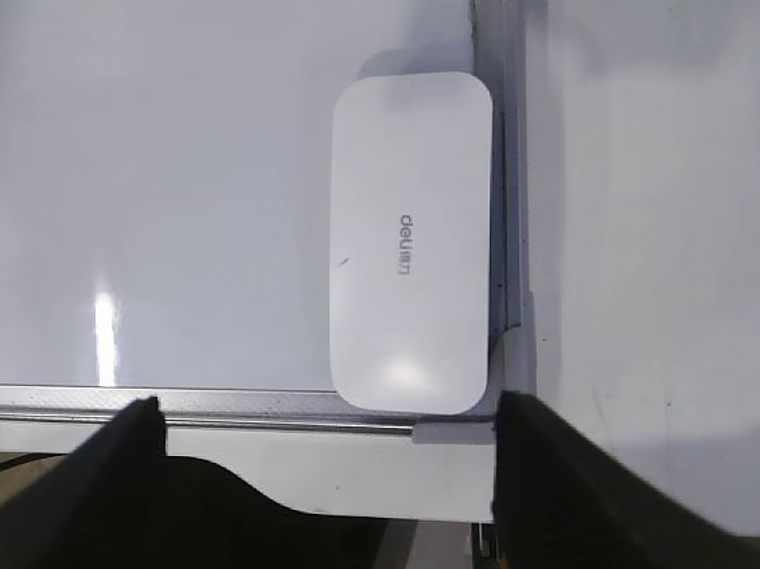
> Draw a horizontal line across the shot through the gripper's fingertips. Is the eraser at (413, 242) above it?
Yes.
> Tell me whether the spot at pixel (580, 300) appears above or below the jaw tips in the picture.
Above.
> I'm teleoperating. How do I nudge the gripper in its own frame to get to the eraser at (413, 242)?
Right: 4.0 centimetres, down: 2.1 centimetres and forward: 16.4 centimetres.
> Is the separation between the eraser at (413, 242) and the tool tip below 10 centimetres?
No.
